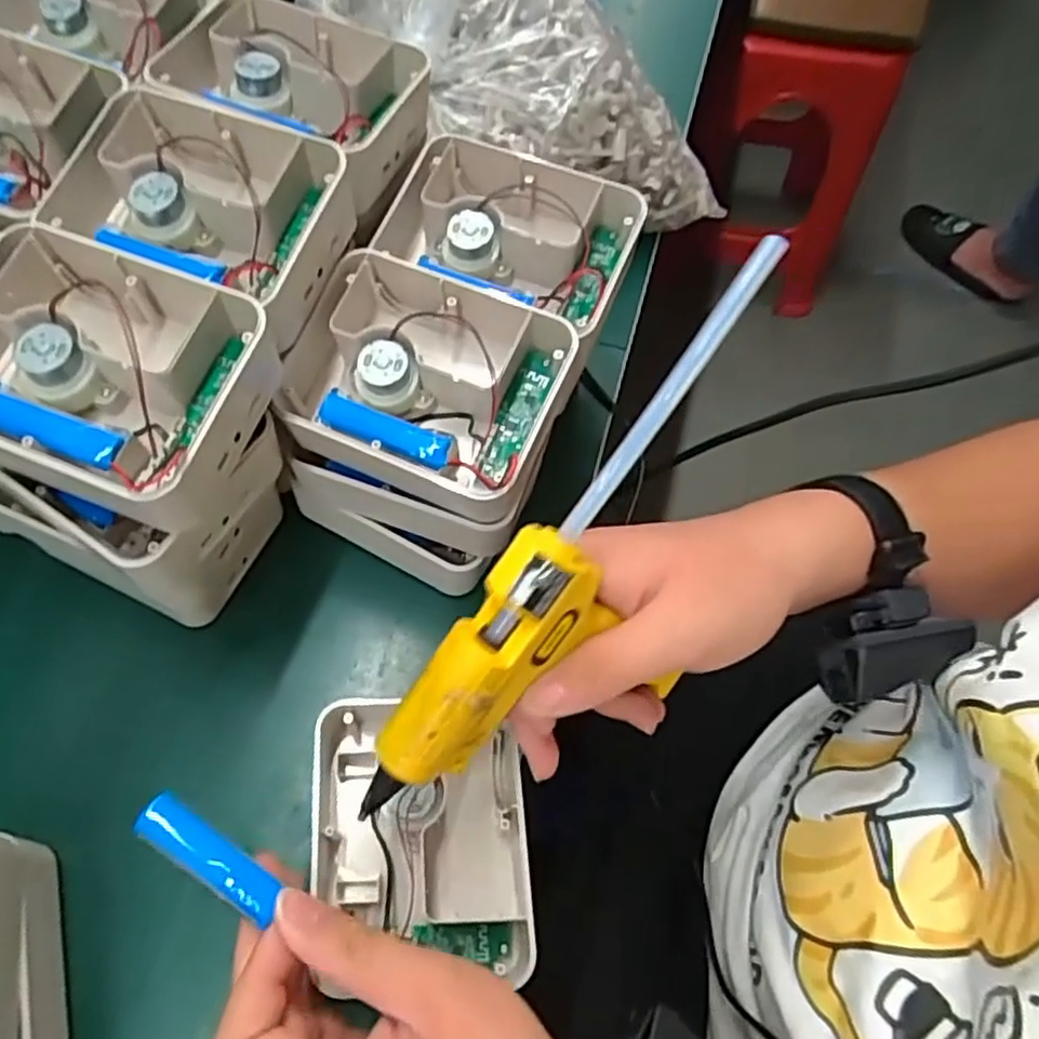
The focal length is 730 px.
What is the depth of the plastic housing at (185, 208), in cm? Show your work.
Opposite edges: (89, 136), (337, 265)
Physical span ≈ 13.6 cm
Apparent span = sqrt((337 - 89)^2 + (265 - 136)^2) = 280 px
Depth = focal length * physical span / apparent span = 730 * 13.6 / 280 = 35.5 cm
